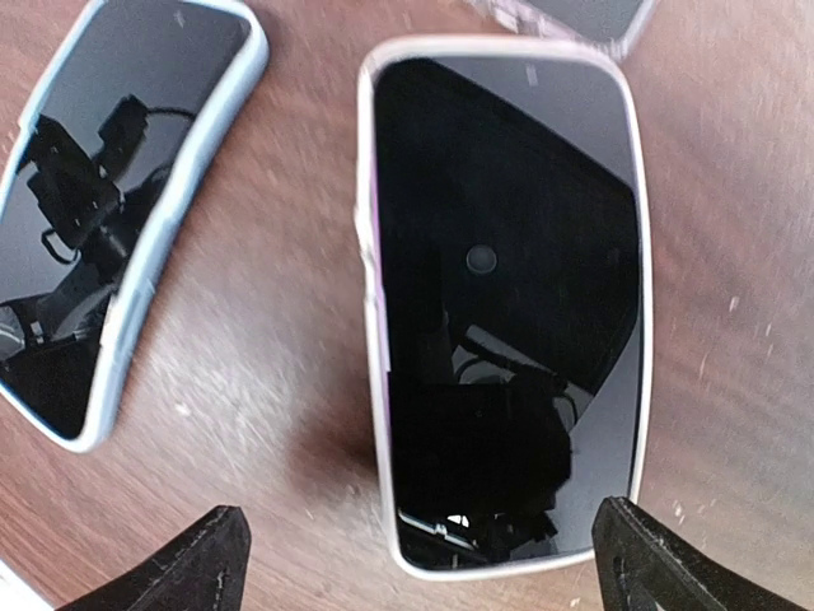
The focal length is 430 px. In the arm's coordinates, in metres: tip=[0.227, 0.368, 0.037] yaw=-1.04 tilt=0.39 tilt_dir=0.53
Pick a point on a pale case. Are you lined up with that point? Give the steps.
Pale case: at (378, 344)
Spot straight below the gripper: (419, 489)
Error right in the picture ≈ -0.011 m
Error up in the picture ≈ 0.042 m
Picture right, in the arm's axes = (cos(yaw), sin(yaw)) = (cos(-1.04), sin(-1.04)) = (0.506, -0.862)
Picture up, in the arm's axes = (-sin(yaw), cos(yaw)) = (0.862, 0.506)
Move = error right × picture right + error up × picture up = -0.011 × (0.506, -0.862) + 0.042 × (0.862, 0.506) = (0.031, 0.031) m
New position = tip + move = (0.227, 0.368) + (0.031, 0.031) = (0.258, 0.399) m
Distance to move = √(0.031² + 0.031²) = 0.044 m
Lined up (within 0.02 m)? 0.044 ≥ 0.02, so no
